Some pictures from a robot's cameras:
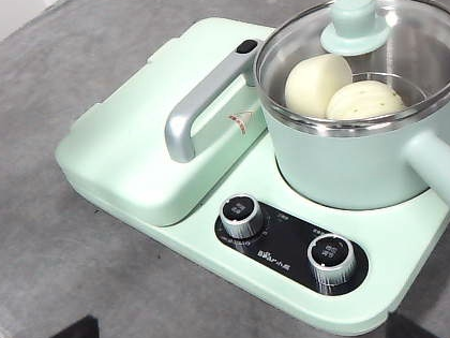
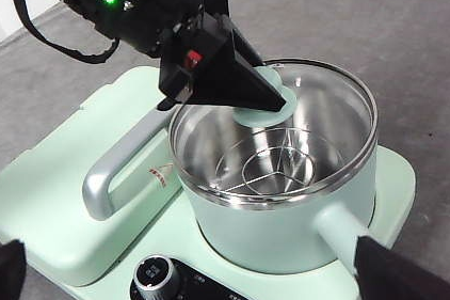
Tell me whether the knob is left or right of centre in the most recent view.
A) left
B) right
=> A
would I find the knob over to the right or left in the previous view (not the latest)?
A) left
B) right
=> B
